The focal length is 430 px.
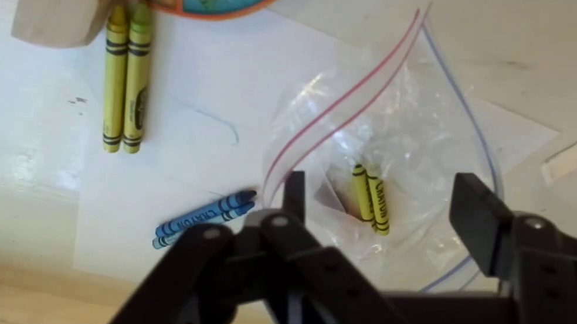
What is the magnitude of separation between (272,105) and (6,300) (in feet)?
1.060

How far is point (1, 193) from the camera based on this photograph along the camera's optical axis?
0.281 metres

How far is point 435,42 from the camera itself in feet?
0.571

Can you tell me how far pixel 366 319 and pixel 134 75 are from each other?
15.2cm

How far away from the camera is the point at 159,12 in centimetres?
17.3

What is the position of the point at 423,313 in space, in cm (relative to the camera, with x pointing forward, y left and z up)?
(9.0, -2.8, -3.2)

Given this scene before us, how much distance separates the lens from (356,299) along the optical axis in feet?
0.279

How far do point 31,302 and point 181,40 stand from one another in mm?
319

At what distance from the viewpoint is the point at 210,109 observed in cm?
21.1

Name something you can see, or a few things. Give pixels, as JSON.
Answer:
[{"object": "see-through zip bag", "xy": [418, 132]}]

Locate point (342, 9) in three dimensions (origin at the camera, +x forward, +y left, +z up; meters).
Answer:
(0.166, -0.021, 0.060)

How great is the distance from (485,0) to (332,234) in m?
0.175

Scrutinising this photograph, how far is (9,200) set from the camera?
28.6cm

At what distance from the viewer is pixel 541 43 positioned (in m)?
0.170

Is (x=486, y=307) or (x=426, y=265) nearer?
(x=486, y=307)

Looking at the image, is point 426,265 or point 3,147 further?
point 426,265

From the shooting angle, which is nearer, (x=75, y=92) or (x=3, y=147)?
(x=75, y=92)

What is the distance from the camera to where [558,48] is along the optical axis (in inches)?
6.74
